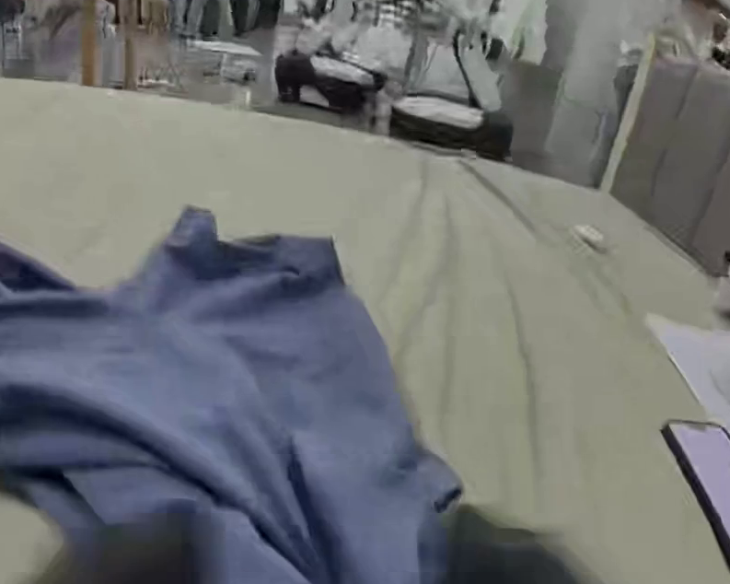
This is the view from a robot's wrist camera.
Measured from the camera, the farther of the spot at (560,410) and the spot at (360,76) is the spot at (360,76).
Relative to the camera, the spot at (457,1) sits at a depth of 246.5 centimetres.
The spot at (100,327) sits 29.1 centimetres from the camera.
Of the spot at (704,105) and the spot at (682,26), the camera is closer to the spot at (704,105).
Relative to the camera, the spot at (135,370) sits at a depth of 26.8 centimetres.
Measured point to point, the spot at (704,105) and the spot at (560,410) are 80.2 centimetres apart.
